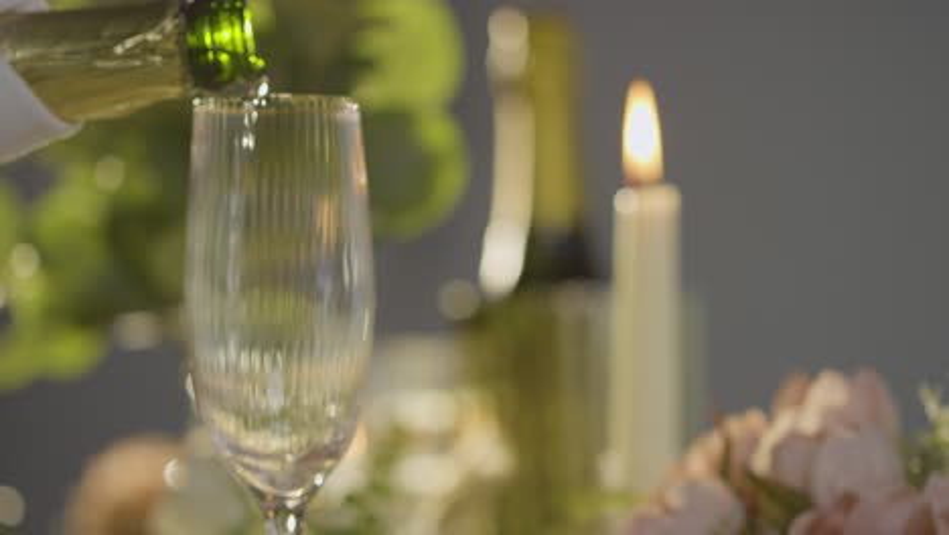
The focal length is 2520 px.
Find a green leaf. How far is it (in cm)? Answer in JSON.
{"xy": [412, 169], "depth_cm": 102.8}
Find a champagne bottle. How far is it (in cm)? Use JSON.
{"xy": [534, 157], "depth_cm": 113.8}
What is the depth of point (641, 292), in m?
0.83
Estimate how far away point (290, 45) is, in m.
0.97
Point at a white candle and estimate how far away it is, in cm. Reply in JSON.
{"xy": [645, 309], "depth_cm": 83.2}
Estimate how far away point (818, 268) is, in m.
1.59
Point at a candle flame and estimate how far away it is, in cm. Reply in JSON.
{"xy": [641, 136], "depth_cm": 84.7}
